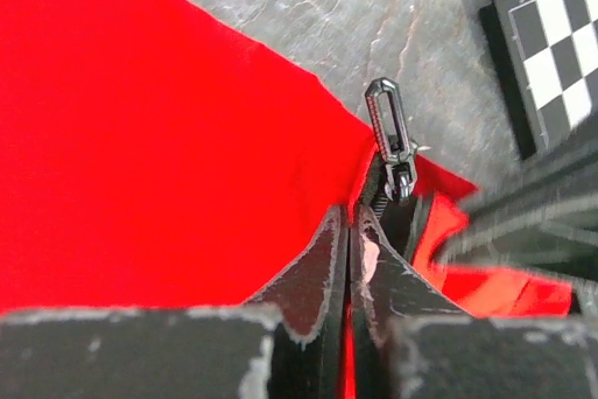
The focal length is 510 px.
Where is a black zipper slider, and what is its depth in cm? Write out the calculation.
Pixel: (398, 151)
Edge pixels: (382, 79), (407, 198)
Size in the image = sqrt((407 - 382)^2 + (198 - 79)^2) = 122 px
Real size: about 3.6 cm
Distance = focal length * real size / size in the image = 510 * 3.6 / 122 = 15.0 cm
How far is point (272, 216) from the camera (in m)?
0.242
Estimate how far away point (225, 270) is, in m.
0.229
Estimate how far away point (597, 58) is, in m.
0.410
